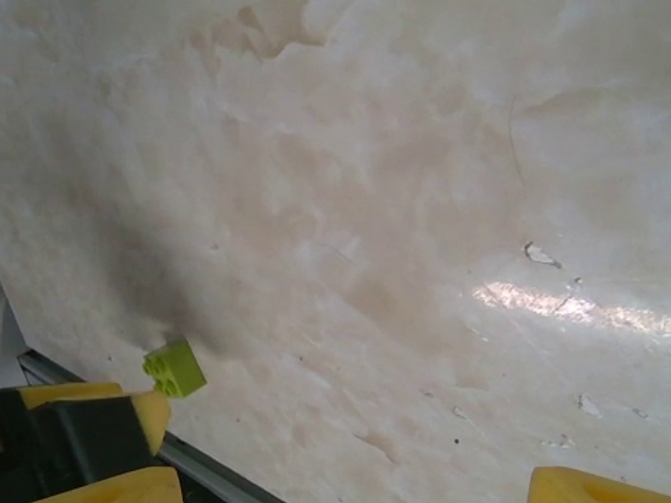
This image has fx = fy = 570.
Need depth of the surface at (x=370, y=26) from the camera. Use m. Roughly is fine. 0.19
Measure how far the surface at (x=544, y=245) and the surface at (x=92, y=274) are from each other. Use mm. 363
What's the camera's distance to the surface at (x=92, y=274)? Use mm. 438
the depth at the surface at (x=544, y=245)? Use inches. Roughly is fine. 7
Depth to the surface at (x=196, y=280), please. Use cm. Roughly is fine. 33
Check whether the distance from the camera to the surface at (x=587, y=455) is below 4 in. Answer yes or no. no
